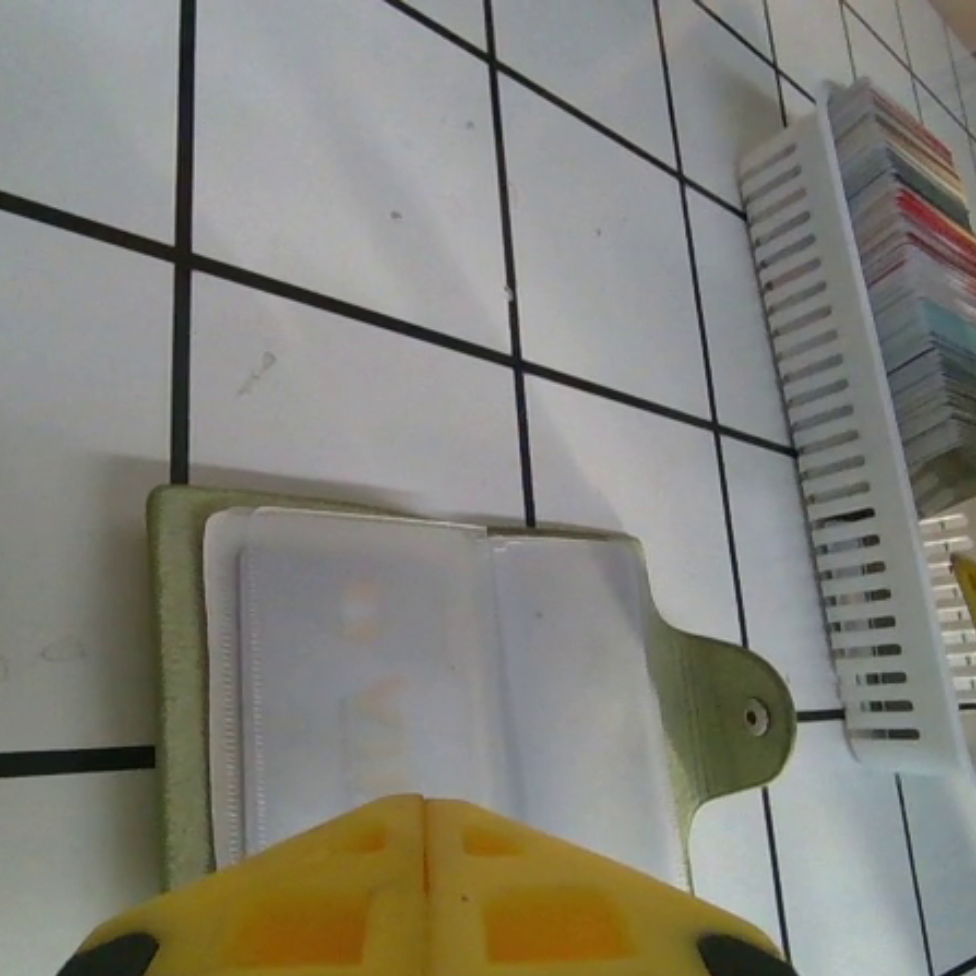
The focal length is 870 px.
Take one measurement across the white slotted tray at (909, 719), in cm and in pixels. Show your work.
Physical span ≈ 24.9 cm
Edges: (740, 163), (971, 781)
Apparent span = √((971 - 740)² + (781 - 163)²) = 660 px
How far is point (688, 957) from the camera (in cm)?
6.1
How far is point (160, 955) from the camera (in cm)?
6.2
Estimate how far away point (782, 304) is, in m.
0.34
